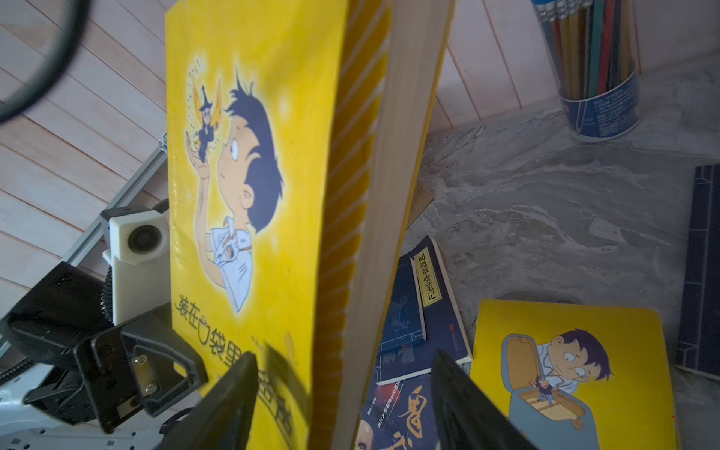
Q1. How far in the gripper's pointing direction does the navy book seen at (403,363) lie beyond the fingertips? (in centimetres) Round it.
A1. 16 centimetres

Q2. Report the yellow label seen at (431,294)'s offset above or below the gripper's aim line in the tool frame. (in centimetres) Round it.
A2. 16 centimetres down

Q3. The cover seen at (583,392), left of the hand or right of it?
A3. right

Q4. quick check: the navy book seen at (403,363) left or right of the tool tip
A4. right

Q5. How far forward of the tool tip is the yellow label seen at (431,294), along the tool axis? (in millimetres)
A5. 223 millimetres

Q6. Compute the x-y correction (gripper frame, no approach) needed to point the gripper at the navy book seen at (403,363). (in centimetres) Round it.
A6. 8 centimetres right and 22 centimetres down

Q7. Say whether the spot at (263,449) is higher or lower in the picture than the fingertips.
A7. lower

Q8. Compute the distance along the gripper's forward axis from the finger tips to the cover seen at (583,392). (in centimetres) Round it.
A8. 7 centimetres

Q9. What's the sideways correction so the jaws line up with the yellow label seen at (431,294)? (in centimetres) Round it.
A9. 12 centimetres right

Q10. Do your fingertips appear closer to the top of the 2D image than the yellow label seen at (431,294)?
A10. no

